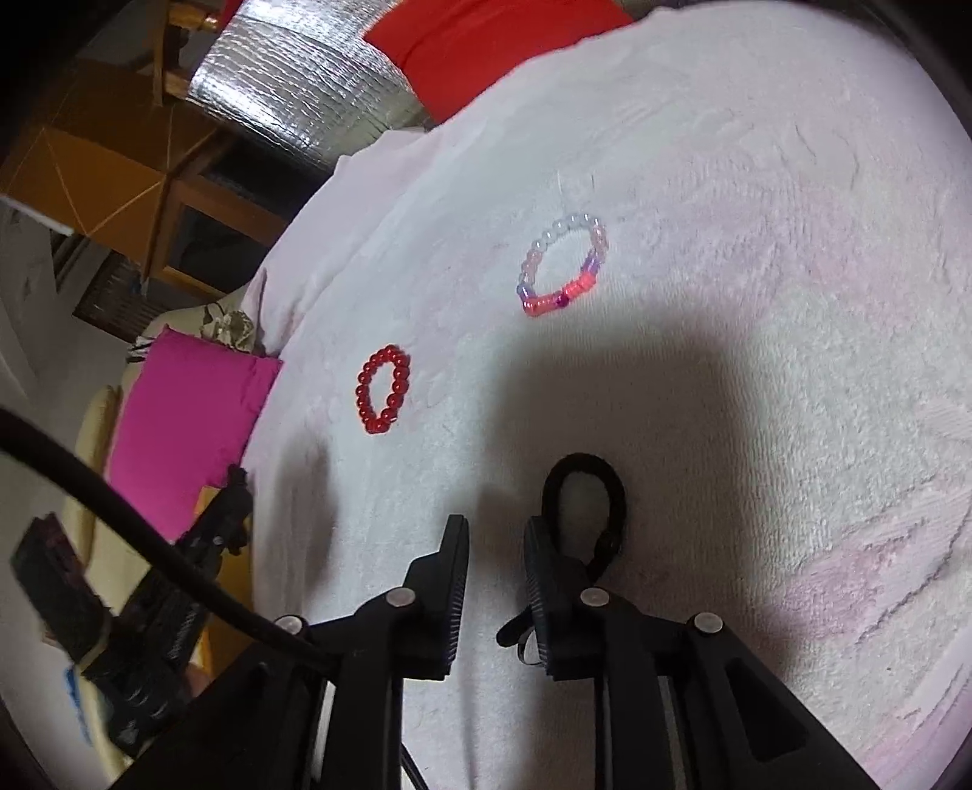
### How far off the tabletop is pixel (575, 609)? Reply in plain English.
Relative to the tabletop, the height of pixel (575, 609) is 0.037 metres.

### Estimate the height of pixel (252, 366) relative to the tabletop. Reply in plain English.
Relative to the tabletop, the height of pixel (252, 366) is 0.032 metres.

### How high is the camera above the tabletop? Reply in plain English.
The camera is 0.113 metres above the tabletop.

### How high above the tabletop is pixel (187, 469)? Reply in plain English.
Measured up from the tabletop, pixel (187, 469) is at 0.092 metres.

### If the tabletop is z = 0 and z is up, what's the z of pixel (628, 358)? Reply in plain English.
Measured up from the tabletop, pixel (628, 358) is at 0.000 metres.

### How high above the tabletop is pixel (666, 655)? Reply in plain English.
Measured up from the tabletop, pixel (666, 655) is at 0.030 metres.

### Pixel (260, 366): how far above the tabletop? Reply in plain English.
Relative to the tabletop, the height of pixel (260, 366) is 0.021 metres.

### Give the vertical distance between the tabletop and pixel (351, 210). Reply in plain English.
Pixel (351, 210) is 0.024 metres above the tabletop.

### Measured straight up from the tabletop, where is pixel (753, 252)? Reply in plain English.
Pixel (753, 252) is 0.000 metres above the tabletop.

